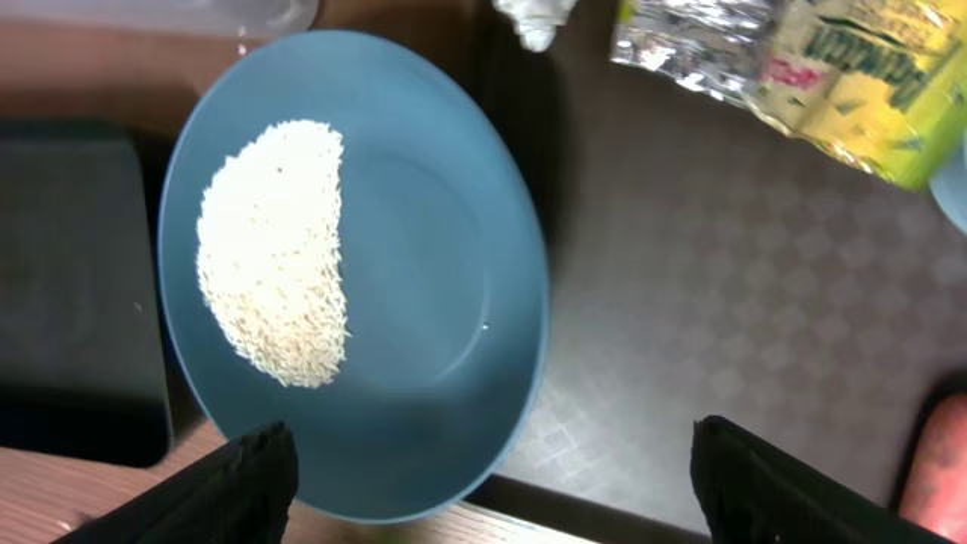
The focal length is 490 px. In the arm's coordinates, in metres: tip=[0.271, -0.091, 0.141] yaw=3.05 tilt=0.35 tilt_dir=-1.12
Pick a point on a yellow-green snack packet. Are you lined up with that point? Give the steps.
Yellow-green snack packet: at (857, 91)
Spot straight below the gripper: (541, 293)
Error right in the image ≈ 0.108 m
Error up in the image ≈ 0.084 m
Image right, in the arm's axes = (cos(yaw), sin(yaw)) = (cos(3.05), sin(3.05)) = (-0.996, 0.091)
Image up, in the arm's axes = (-sin(yaw), cos(yaw)) = (-0.091, -0.996)
Move = error right · image right + error up · image up = 0.108 · (-0.996, 0.091) + 0.084 · (-0.091, -0.996) = (-0.115, -0.074) m
Target = tip + move = (0.271, -0.091) + (-0.115, -0.074) = (0.156, -0.165) m
Length of the move = √((-0.115)² + (-0.074)²) = 0.137 m
Lined up (within 0.02 m)? 0.137 ≥ 0.02, so no
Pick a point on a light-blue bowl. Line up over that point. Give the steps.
Light-blue bowl: at (404, 431)
Spot straight below the gripper: (541, 293)
Error right in the image ≈ -0.062 m
Error up in the image ≈ -0.067 m
Image right, in the arm's axes = (cos(yaw), sin(yaw)) = (cos(3.05), sin(3.05)) = (-0.996, 0.091)
Image up, in the arm's axes = (-sin(yaw), cos(yaw)) = (-0.091, -0.996)
Move = error right · image right + error up · image up = -0.062 · (-0.996, 0.091) + (-0.067) · (-0.091, -0.996) = (0.068, 0.061) m
Target = tip + move = (0.271, -0.091) + (0.068, 0.061) = (0.339, -0.030) m
Length of the move = √(0.068² + 0.061²) = 0.091 m
Lined up before moving (within 0.02 m)? 0.091 ≥ 0.02, so no
